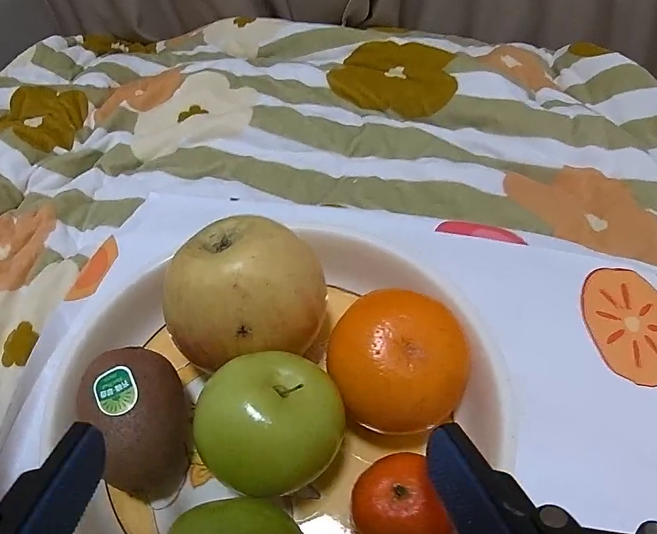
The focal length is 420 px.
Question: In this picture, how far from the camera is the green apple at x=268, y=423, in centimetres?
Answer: about 12.2 centimetres

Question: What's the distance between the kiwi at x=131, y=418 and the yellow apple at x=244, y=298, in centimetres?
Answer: about 6.3 centimetres

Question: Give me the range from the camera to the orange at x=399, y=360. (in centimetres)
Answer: about 14.3 centimetres

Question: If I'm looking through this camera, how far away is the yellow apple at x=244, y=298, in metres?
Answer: about 0.150 metres

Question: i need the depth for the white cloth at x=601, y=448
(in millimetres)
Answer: about 159 millimetres

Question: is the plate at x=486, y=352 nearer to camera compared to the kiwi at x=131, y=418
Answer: no

